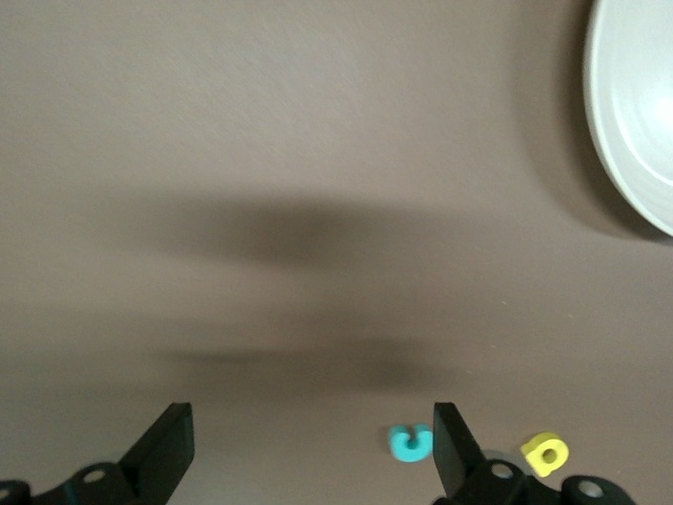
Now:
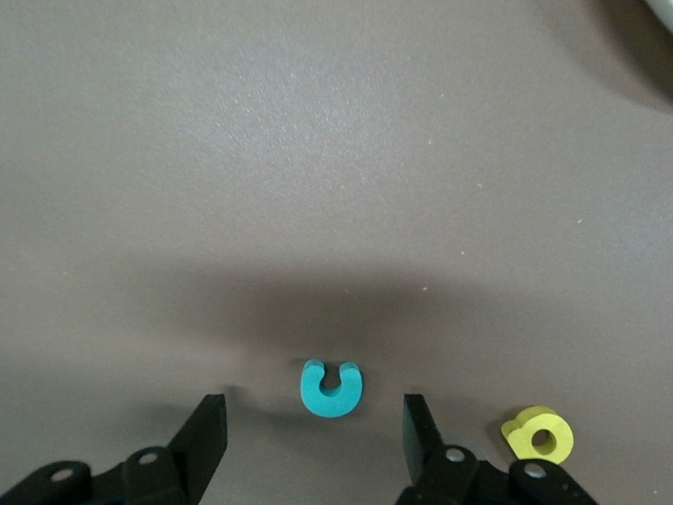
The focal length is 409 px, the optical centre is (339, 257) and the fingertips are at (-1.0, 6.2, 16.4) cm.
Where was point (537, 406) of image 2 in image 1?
[544, 433]
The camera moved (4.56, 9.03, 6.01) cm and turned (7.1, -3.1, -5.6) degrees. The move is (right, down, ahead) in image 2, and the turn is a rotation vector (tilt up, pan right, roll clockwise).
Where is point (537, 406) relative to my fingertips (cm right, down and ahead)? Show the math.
In image 1: (544, 433)
Lens distortion: small
With the camera's turn undone = (544, 433) rotated by (-7.1, 3.1, 5.6) degrees = (565, 526)
Parallax in y = 526 − 406 = 120 px
Pixels from centre = 526 − 257 = 269 px
Depth = (focal length × move down − pixels from centre × move ahead) ÷ parallax = (409 × 9.03 − 269 × 6.01) ÷ 120 = (3693.27 − 1616.69) ÷ 120 = 2076.58 ÷ 120 = 17.3 cm
Right of the camera ≈ 8.4 cm
Down from the camera ≈ 6.4 cm
From the fingertips = (right, down, depth) − fingertips = (8.4, 6.4, 17.3) − (-1.0, 6.2, 16.4) = (9.4, 0.2, 0.9) cm
If I closed now, would that point be between the fingertips? no
